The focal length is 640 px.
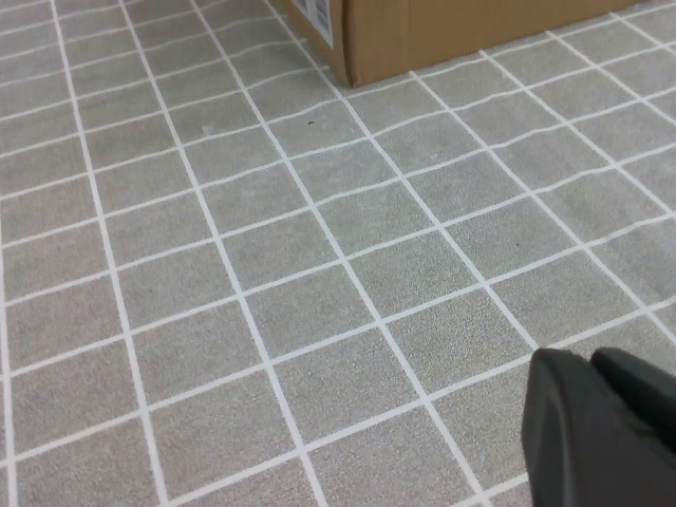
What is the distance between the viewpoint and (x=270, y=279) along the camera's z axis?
278 mm

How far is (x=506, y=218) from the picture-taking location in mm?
294

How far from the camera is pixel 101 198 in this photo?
32.5cm

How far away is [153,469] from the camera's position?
0.222 meters

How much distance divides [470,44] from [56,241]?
26.0cm

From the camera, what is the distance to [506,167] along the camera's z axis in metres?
0.319

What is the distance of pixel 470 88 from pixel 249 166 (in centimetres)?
13.6

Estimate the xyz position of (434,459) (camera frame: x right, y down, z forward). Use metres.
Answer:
(0.034, 0.065, 0.217)

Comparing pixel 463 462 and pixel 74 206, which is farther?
pixel 74 206

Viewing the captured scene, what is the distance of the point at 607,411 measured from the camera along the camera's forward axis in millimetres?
87

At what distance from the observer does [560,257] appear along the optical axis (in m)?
0.275

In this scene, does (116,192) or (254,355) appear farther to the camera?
(116,192)

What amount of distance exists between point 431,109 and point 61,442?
0.248 m

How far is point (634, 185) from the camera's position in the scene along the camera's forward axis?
0.993 ft

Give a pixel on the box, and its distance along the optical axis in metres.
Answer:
[424,31], 0.367 metres

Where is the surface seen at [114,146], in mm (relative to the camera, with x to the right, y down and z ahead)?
(-121, -67, 355)

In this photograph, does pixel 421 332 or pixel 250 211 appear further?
pixel 250 211

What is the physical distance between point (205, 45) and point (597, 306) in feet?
0.988
